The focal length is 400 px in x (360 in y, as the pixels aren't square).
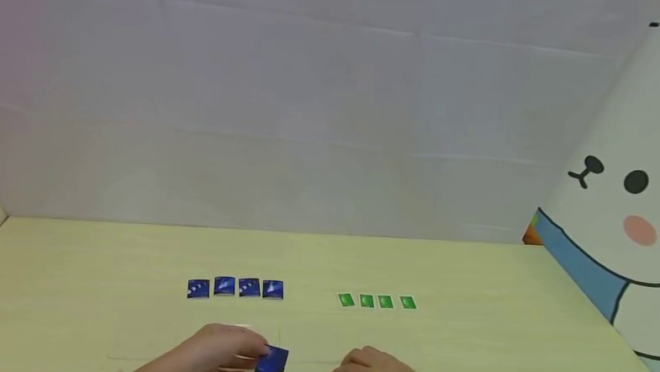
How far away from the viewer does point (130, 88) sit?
1.653 feet

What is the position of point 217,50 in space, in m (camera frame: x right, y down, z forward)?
(-0.146, -0.194, 0.507)

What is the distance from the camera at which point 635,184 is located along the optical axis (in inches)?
25.60

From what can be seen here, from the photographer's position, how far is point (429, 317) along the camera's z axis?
0.618m

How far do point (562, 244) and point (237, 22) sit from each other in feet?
2.241

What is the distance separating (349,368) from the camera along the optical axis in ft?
1.540

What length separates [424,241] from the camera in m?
0.778

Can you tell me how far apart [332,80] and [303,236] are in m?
0.313

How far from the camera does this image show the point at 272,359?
446 millimetres

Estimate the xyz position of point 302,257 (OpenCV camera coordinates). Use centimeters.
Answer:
(-4.8, 13.4, 67.9)

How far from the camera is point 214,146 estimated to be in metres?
0.574

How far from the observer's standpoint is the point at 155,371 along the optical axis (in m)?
0.351

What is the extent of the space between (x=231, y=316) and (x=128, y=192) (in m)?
0.262

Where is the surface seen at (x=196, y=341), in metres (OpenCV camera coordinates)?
(-0.136, 0.176, 0.392)

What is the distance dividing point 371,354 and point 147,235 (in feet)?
1.381

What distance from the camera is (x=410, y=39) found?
22.32 inches
